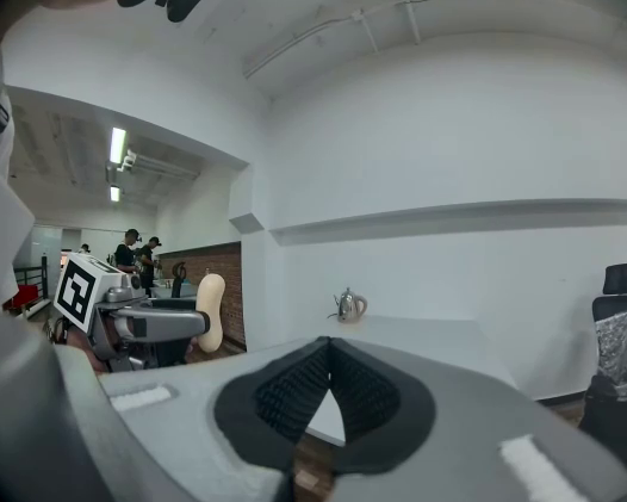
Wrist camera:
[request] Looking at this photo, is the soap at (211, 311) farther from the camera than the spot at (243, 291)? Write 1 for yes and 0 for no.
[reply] 0
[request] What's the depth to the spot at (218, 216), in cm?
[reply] 237.1 centimetres.
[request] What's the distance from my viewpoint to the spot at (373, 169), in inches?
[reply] 43.0 inches.
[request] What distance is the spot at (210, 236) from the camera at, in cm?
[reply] 249.0 centimetres.
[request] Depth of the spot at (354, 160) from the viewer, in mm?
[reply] 1175 millimetres.
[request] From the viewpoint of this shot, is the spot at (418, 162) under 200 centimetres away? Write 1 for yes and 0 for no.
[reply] 1
